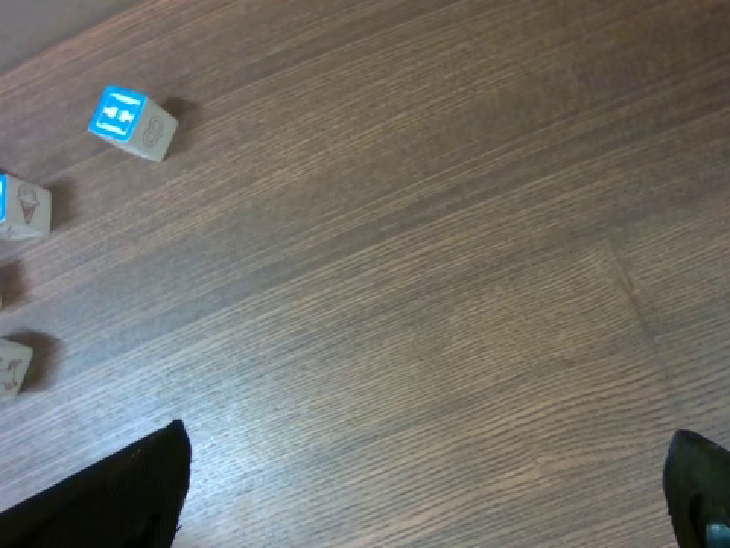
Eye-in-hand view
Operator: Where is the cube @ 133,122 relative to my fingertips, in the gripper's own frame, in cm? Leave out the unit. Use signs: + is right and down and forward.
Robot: (-17.3, -3.2, 22.3)
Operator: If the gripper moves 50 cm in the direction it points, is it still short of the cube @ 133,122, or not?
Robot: nope
